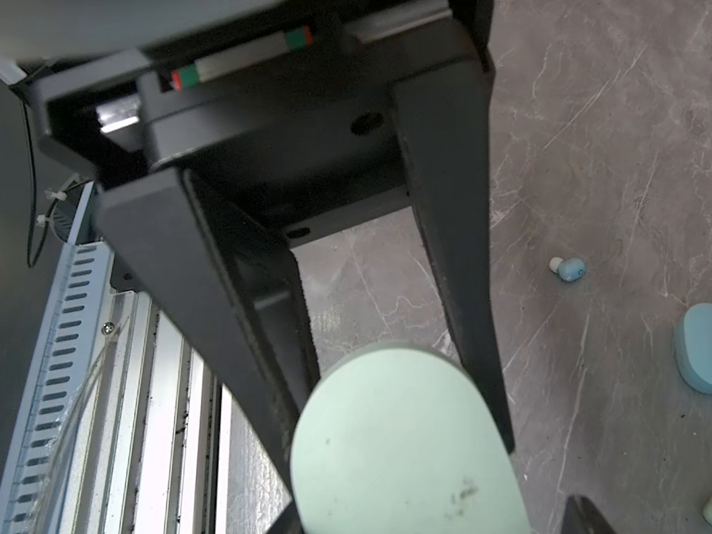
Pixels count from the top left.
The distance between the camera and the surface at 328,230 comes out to 6 in.
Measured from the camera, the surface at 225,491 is 13 in away.
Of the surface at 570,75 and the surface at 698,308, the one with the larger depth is the surface at 570,75.
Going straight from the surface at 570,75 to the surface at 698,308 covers 11 in.
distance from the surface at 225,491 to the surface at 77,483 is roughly 4 in
